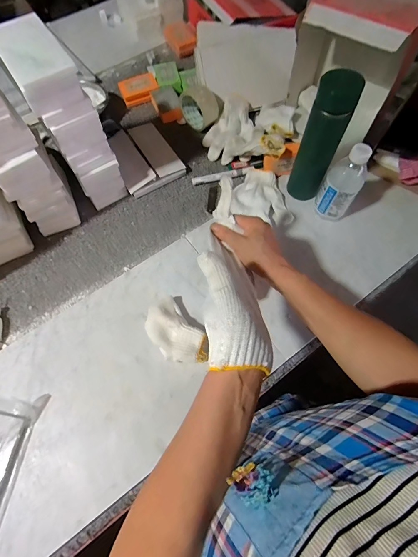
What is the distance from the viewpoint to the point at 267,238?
41.0 cm

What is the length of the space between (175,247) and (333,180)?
0.32 m

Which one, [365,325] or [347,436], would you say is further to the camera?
[365,325]

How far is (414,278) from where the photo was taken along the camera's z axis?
1.49 meters

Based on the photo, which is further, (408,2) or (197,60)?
(197,60)

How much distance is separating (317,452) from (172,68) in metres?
0.92

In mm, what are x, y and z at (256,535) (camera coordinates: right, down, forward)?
(28, 152, 175)

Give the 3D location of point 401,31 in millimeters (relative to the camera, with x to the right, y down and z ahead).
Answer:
(314, -402, 483)

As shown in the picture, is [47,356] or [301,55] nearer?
[47,356]

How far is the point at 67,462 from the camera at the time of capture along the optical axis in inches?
17.48

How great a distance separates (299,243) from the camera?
58.9 cm

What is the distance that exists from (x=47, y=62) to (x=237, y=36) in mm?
469

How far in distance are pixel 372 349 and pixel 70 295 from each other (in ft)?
1.66

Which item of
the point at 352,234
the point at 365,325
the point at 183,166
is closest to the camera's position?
the point at 365,325

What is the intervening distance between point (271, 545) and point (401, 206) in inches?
26.23

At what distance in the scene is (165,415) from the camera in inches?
18.34

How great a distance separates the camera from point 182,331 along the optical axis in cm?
48.4

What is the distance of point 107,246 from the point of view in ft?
2.00

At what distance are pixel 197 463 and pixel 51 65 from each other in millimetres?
502

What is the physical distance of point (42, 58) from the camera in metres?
0.40

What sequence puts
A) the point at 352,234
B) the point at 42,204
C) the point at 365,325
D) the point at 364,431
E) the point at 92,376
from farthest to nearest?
the point at 352,234 > the point at 42,204 > the point at 92,376 > the point at 365,325 > the point at 364,431

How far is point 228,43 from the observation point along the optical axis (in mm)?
684

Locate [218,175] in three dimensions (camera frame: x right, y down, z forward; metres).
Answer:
(0.022, -0.228, 0.656)
